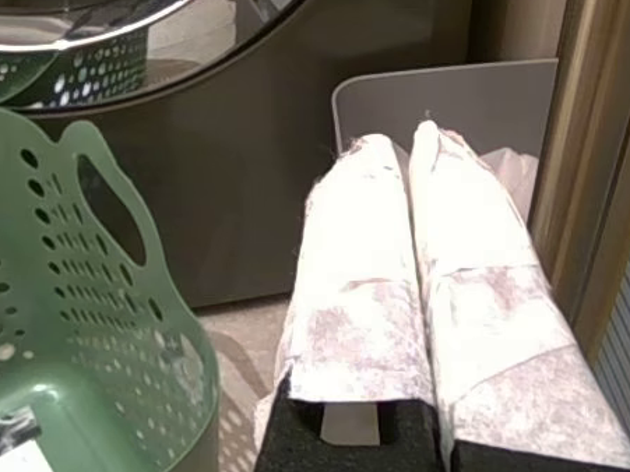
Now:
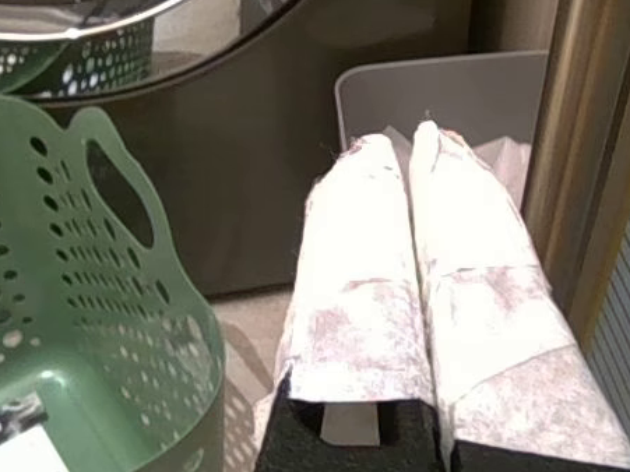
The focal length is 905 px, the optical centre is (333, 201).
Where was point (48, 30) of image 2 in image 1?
[37, 40]
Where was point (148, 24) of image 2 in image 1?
[142, 33]
